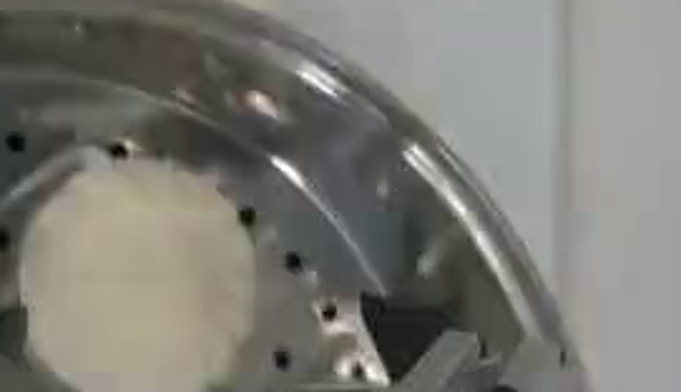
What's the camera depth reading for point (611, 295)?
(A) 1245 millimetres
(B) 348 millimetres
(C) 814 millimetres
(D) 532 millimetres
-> (D)
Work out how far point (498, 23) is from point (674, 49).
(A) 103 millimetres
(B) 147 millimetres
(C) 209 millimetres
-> (A)
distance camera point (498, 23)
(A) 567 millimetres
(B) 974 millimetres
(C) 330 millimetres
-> (A)
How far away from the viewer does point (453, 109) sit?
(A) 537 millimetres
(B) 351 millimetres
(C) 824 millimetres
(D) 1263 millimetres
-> (A)
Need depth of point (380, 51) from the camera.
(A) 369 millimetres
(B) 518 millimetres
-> (B)
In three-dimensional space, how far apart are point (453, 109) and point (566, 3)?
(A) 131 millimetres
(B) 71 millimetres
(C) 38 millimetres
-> (A)
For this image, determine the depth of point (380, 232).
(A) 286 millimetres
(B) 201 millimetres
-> (A)
